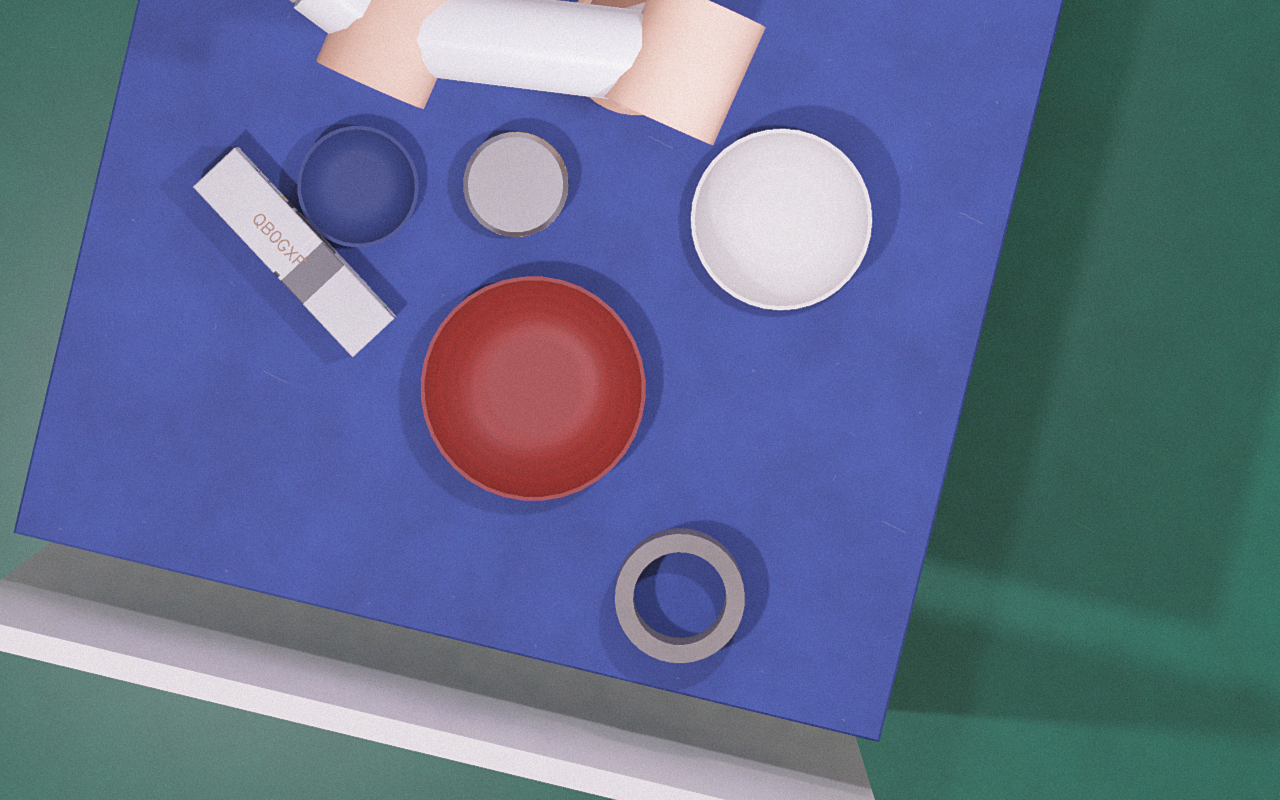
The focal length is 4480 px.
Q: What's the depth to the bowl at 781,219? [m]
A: 3.66
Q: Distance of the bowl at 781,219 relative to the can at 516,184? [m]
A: 0.22
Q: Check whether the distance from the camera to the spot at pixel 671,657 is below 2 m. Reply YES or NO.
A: NO
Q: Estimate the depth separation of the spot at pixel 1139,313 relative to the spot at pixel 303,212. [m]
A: 0.76
